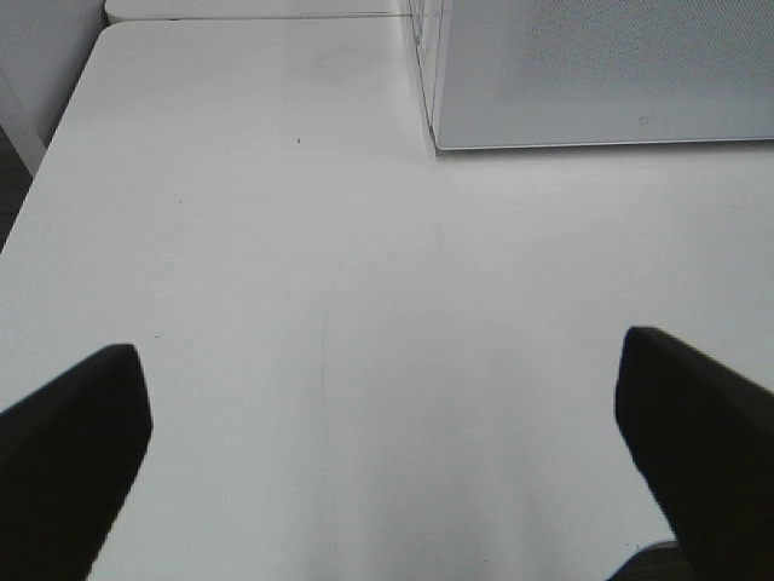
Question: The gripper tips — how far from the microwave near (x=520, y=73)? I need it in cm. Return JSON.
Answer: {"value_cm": 40.8}

